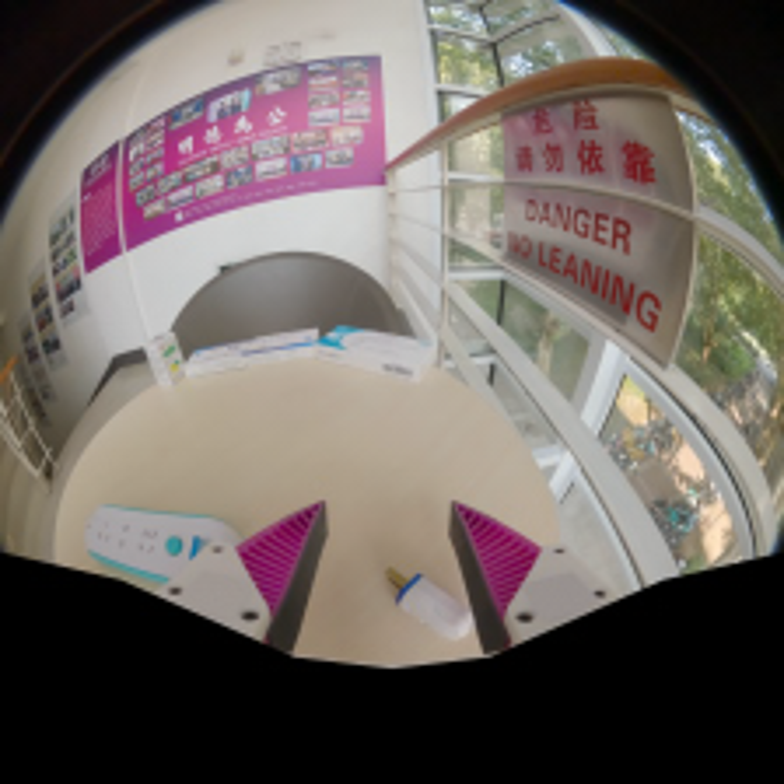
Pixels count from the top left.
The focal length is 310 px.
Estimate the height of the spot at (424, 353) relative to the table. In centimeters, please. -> 1.8 centimetres
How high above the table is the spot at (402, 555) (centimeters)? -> 0.0 centimetres
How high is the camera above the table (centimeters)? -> 21.3 centimetres
